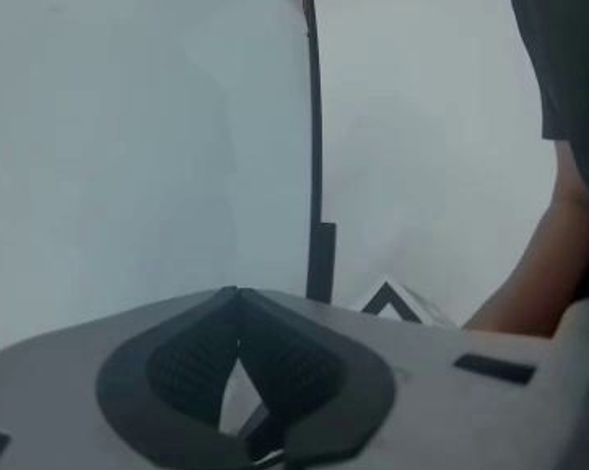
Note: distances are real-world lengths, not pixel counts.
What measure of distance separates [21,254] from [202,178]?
0.388 feet

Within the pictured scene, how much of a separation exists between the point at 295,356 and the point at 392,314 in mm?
110

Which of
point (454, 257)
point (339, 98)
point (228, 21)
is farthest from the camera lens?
point (339, 98)

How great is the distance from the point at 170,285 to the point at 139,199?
0.197 ft

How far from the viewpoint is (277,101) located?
221 millimetres

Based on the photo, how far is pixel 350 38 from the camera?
0.77 m

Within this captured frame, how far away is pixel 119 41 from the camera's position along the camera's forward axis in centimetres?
8.8

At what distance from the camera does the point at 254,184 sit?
0.676 feet

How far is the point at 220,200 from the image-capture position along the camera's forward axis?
0.577ft

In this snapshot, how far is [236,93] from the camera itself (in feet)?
0.57

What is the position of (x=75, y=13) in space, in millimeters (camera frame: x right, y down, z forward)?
(-113, -113, 61)

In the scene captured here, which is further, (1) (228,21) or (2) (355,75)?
(2) (355,75)

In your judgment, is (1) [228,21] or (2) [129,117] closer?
(2) [129,117]

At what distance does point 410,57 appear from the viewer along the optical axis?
2.254ft

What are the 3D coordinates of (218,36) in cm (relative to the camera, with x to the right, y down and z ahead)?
(-5.6, -15.9, 14.9)

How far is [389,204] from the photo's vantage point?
0.76m

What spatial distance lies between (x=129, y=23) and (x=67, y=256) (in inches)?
5.62

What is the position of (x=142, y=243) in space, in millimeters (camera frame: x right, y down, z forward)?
(-87, 9, 128)

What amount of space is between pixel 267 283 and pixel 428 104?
775mm

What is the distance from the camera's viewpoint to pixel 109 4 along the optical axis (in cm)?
7.4

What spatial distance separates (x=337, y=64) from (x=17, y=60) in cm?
99.1

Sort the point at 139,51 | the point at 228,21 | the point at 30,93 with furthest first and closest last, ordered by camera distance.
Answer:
the point at 228,21
the point at 139,51
the point at 30,93

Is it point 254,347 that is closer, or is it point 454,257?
point 254,347
